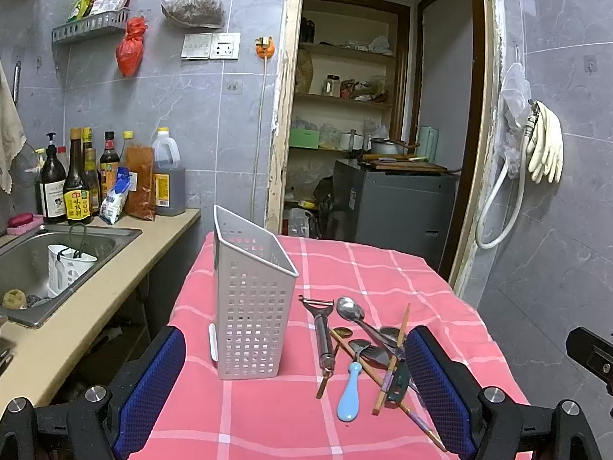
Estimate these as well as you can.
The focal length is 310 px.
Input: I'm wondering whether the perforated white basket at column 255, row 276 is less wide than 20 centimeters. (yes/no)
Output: Yes
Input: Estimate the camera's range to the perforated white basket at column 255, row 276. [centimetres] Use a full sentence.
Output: The depth at the perforated white basket at column 255, row 276 is 27 centimeters.
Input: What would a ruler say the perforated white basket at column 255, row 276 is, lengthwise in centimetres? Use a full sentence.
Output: The longest visible dimension of the perforated white basket at column 255, row 276 is 18 centimeters.
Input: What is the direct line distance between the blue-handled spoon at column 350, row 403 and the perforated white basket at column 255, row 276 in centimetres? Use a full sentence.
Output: The Euclidean distance from the blue-handled spoon at column 350, row 403 to the perforated white basket at column 255, row 276 measures 17 centimeters.
